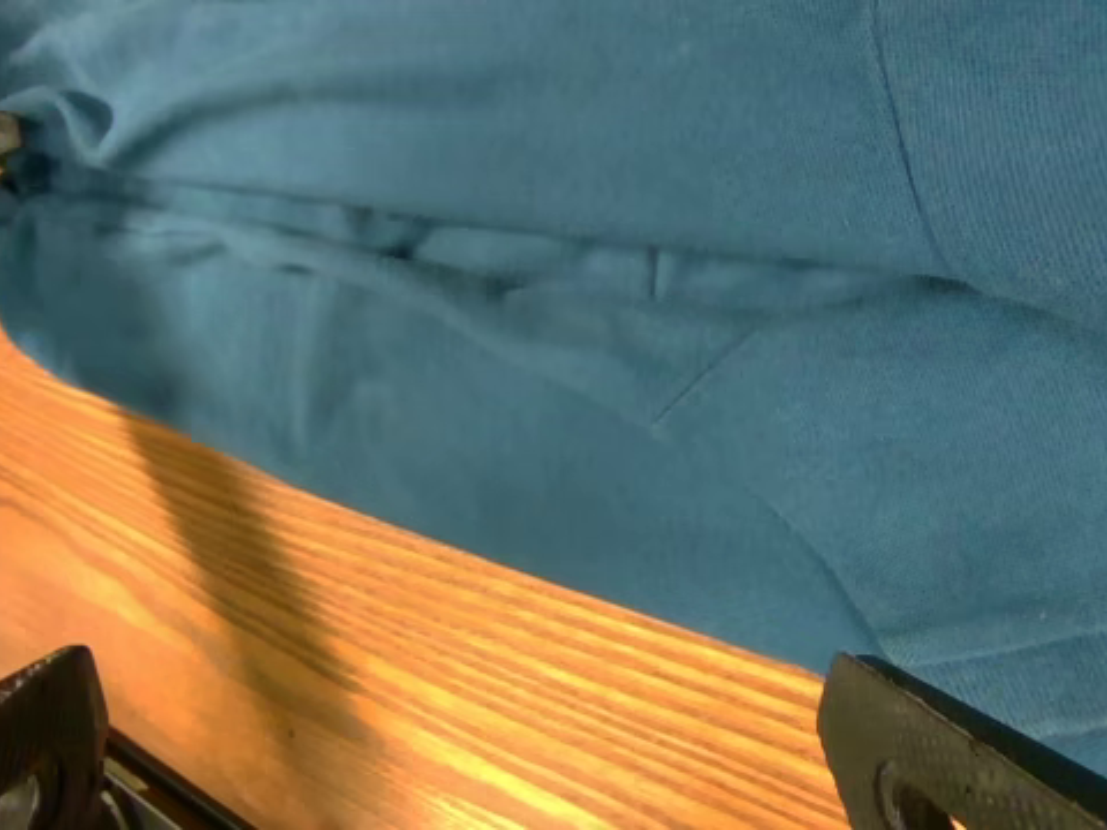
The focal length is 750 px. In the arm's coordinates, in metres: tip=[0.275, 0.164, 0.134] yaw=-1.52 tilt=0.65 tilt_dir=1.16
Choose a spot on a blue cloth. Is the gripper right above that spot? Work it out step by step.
Blue cloth: pixel (695, 291)
Going straight down, the gripper lands at: (752, 484)
Offset right in the image ≈ -0.018 m
Offset up in the image ≈ 0.051 m
Image right, in the arm's axes = (cos(yaw), sin(yaw)) = (cos(-1.52), sin(-1.52)) = (0.051, -0.999)
Image up, in the arm's axes = (-sin(yaw), cos(yaw)) = (0.999, 0.051)
Move = offset right * image right + offset up * image up = -0.018 * (0.051, -0.999) + 0.051 * (0.999, 0.051) = (0.050, 0.021) m
Goal = tip + move = (0.275, 0.164) + (0.050, 0.021) = (0.325, 0.185) m
Length of the move = sqrt(0.050^2 + 0.021^2) = 0.054 m
Lined up (within 0.02 m)? 0.054 >= 0.02, so no
